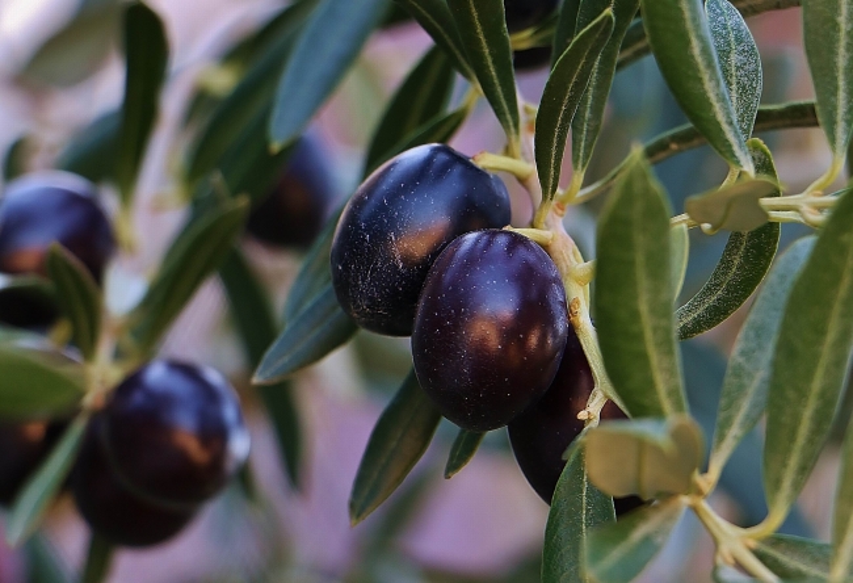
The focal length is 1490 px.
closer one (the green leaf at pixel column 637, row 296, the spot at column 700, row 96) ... The green leaf at pixel column 637, row 296
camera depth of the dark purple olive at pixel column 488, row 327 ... 0.16 metres
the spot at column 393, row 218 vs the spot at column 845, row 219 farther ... The spot at column 393, row 218
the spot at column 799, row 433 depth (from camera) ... 0.15 metres
